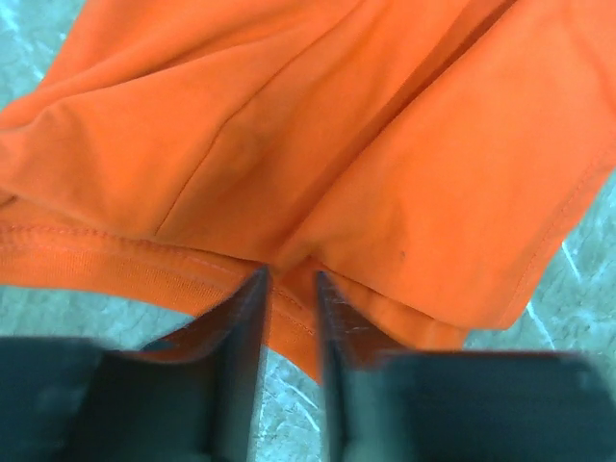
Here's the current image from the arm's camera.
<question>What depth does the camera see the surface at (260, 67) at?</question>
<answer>Its depth is about 0.135 metres.</answer>
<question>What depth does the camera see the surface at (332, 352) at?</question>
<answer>Its depth is about 0.076 metres.</answer>
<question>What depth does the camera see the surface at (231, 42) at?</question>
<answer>Its depth is about 0.136 metres.</answer>
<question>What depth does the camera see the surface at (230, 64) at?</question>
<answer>Its depth is about 0.132 metres.</answer>
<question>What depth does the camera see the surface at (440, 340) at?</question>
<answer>Its depth is about 0.177 metres.</answer>
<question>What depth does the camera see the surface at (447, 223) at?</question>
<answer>Its depth is about 0.159 metres.</answer>
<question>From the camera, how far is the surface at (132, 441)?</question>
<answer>Around 0.045 metres.</answer>
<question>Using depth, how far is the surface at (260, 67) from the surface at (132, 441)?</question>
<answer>It comes to 0.123 metres.</answer>
